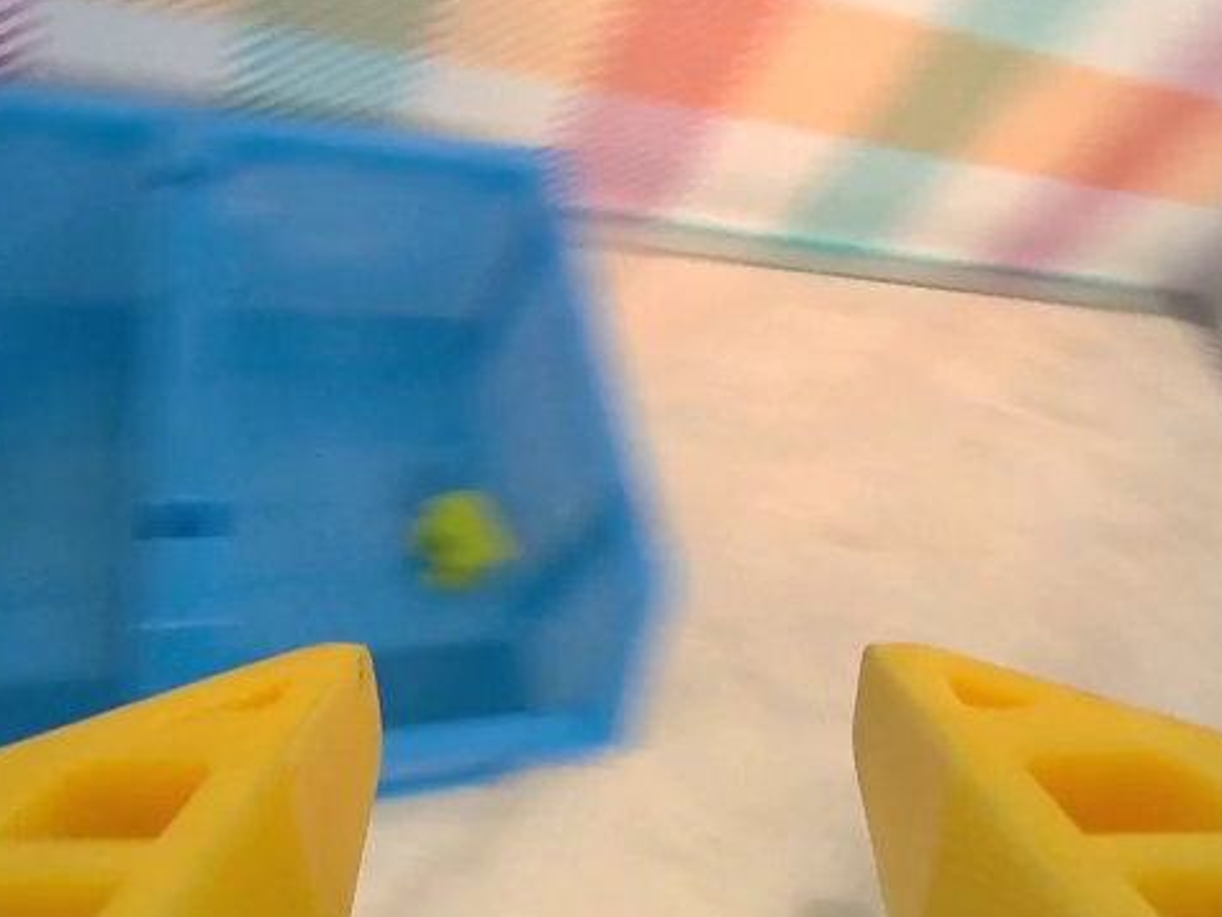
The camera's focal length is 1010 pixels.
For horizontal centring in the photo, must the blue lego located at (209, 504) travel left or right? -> right
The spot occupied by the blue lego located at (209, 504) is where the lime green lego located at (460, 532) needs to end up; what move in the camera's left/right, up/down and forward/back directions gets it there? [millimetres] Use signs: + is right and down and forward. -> [-57, -33, -117]
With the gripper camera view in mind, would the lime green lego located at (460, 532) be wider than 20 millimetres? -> yes
